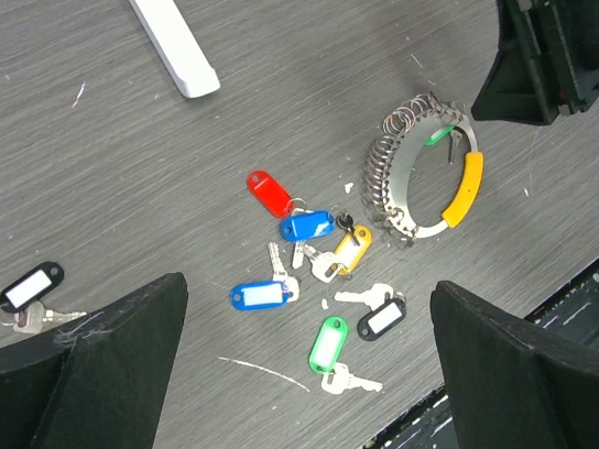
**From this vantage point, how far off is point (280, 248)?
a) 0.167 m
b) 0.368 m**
b) 0.368 m

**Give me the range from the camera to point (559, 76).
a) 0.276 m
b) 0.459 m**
a) 0.276 m

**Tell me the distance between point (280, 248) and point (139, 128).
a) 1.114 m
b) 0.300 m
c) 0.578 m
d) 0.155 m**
d) 0.155 m

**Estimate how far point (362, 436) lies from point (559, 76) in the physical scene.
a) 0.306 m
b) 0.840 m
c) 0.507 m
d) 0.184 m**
a) 0.306 m

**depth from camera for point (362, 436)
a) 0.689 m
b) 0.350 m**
b) 0.350 m

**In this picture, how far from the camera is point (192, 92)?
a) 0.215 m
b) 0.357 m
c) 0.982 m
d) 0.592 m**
b) 0.357 m

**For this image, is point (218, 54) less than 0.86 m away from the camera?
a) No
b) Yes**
b) Yes

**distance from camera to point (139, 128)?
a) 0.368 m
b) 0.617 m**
a) 0.368 m

